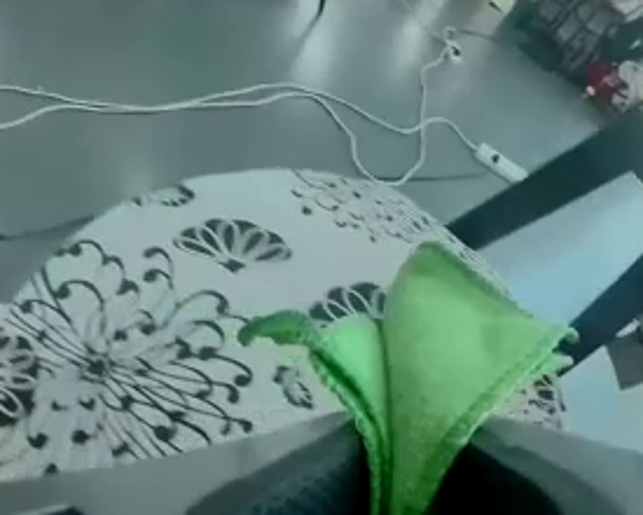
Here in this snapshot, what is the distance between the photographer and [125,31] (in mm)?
962

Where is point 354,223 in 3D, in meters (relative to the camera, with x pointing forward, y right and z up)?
(0.251, 0.023, 0.024)

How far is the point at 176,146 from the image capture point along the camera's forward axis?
0.800m

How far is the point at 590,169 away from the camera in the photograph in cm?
20.0

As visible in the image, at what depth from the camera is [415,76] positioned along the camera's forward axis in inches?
52.49

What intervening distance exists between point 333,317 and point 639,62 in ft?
10.635

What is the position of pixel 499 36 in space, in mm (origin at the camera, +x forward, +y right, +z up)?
(2187, 1297, 1726)

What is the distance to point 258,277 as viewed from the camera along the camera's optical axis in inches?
8.52

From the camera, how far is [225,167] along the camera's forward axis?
0.809 meters

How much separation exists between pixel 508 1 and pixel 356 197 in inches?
154.92

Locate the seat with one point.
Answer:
(134, 326)

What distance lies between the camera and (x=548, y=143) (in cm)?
142.5

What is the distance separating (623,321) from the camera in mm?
212

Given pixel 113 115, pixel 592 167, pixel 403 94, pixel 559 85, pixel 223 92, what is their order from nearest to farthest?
pixel 592 167
pixel 113 115
pixel 223 92
pixel 403 94
pixel 559 85

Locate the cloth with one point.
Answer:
(424, 335)

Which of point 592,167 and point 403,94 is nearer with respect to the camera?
point 592,167

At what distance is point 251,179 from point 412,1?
239.7cm

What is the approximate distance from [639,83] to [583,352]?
2989 mm

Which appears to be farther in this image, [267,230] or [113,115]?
[113,115]
